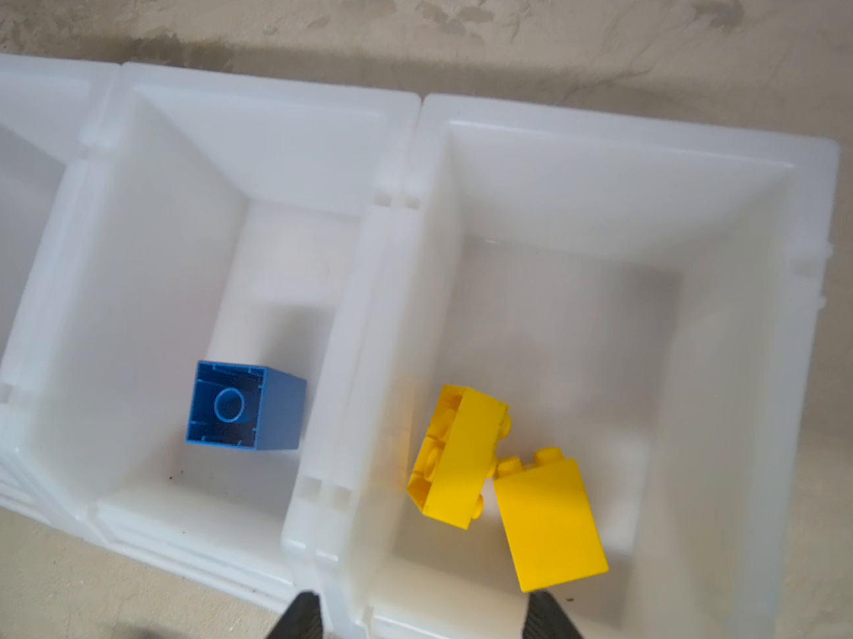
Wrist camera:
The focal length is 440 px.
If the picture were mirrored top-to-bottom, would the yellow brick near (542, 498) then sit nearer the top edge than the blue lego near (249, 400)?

yes

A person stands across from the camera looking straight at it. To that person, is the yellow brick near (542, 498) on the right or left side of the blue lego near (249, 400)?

left

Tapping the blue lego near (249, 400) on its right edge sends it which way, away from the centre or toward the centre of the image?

away from the centre

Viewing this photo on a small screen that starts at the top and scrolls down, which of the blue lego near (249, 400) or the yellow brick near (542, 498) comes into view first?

the blue lego

